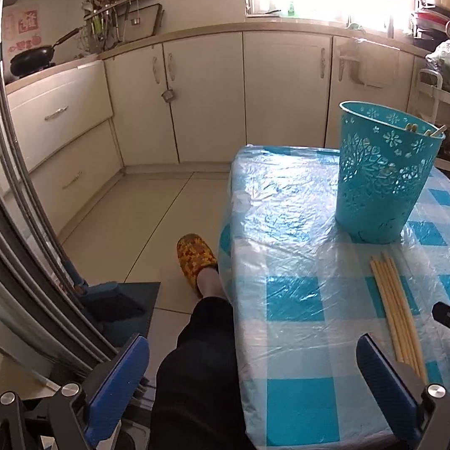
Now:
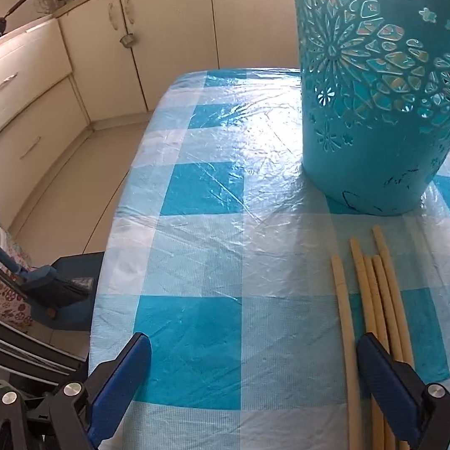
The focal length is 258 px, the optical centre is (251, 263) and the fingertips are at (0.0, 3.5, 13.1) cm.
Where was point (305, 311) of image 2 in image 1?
[346, 282]
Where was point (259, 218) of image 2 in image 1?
[318, 244]
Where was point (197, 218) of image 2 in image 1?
[287, 242]
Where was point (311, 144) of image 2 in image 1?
[342, 207]
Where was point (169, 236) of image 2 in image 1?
[274, 250]
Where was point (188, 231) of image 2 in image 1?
[283, 248]
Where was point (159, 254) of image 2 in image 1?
[271, 258]
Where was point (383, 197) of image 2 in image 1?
[378, 233]
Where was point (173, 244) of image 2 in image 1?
[277, 254]
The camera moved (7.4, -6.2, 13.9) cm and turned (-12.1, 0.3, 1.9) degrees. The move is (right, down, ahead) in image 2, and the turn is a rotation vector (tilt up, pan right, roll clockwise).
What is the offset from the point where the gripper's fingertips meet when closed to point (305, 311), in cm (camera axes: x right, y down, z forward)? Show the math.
Match in image 1: (346, 282)
Lens distortion: small
With the camera's turn undone = (346, 282) rotated by (12.1, -0.3, -1.9) degrees = (345, 224)
Disparity in y = 224 - 311 = -87 px
Pixels from centre = 224 - 263 = -39 px
Depth = (focal length × move down - pixels from centre × move ahead) / disparity = (258 × (-6.2) - (-39) × 13.9) / (-87) = (-1599.6 - (-542.1)) / (-87) = -1057.5 / (-87) = 12.2 cm
Right of the camera = (x - centre x) × depth / focal length = (305 - 251) × 12.2 / 258 = 2.6 cm
Down from the camera = (y - centre y) × depth / focal length = (311 - 263) × 12.2 / 258 = 2.3 cm
From the fingertips = (right, down, depth) - fingertips = (2.6, 2.3, 12.2) - (0.0, 3.5, 13.1) = (2.6, -1.2, -0.9) cm
Between the fingers? maybe
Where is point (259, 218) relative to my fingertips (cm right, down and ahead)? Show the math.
Match in image 1: (318, 244)
Lens distortion: small
With the camera's turn undone = (318, 244) rotated by (12.1, -0.3, -1.9) degrees = (318, 185)
Disparity in x = 318 - 259 = 59 px
Pixels from centre = 318 - 251 = 67 px
Depth = (focal length × move right - pixels from centre × move ahead) / disparity = (258 × 7.4 - 67 × 13.9) / 59 = (1909.2 - 931.3) / 59 = 977.9 / 59 = 16.6 cm
Right of the camera = (x - centre x) × depth / focal length = (259 - 251) × 16.6 / 258 = 0.5 cm
Down from the camera = (y - centre y) × depth / focal length = (218 - 263) × 16.6 / 258 = -2.9 cm
From the fingertips = (right, down, depth) - fingertips = (0.5, -2.9, 16.6) - (0.0, 3.5, 13.1) = (0.5, -6.4, 3.5) cm
Between the fingers? no
